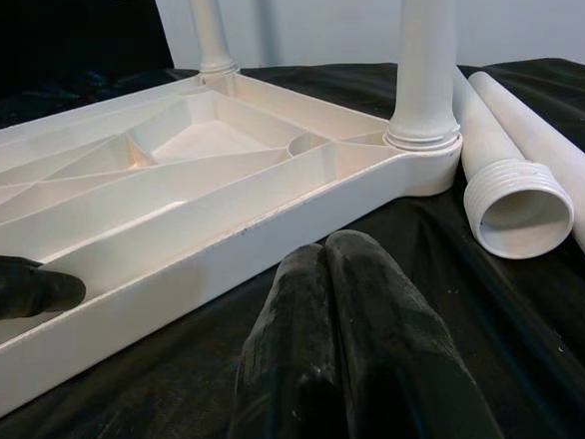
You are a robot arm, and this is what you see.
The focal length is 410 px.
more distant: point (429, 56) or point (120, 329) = Point (429, 56)
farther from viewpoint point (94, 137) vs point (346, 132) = Point (94, 137)
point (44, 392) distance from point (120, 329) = 4 cm
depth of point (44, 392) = 18 cm
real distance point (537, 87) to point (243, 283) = 37 cm
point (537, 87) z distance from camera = 40 cm
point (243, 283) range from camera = 22 cm
